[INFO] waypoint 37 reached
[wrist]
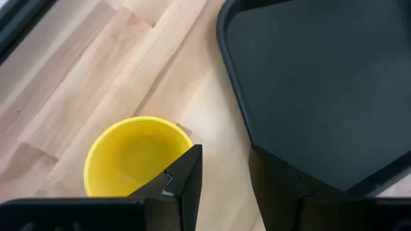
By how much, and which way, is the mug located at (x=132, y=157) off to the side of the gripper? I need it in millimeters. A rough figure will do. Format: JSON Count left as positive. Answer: {"left_mm": 99}
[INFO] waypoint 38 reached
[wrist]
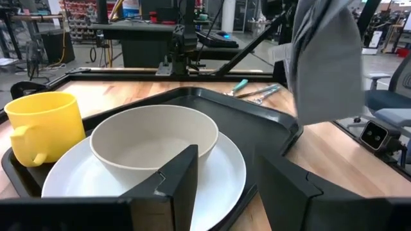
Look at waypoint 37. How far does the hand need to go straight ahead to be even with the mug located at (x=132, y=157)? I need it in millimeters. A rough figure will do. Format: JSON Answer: {"result_mm": 116}
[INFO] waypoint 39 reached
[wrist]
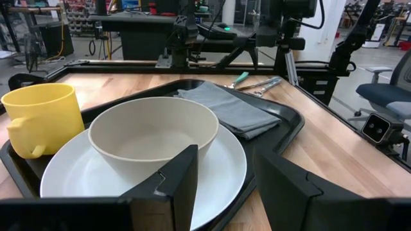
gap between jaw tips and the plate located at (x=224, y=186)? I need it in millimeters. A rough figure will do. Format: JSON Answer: {"result_mm": 174}
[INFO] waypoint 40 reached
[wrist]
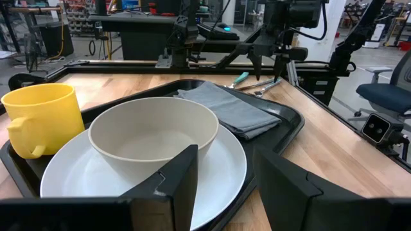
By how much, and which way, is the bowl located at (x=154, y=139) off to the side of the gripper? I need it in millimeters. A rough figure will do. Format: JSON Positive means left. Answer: {"left_mm": 100}
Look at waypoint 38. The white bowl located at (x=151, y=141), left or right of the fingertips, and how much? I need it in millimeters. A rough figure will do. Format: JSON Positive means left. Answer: {"left_mm": 107}
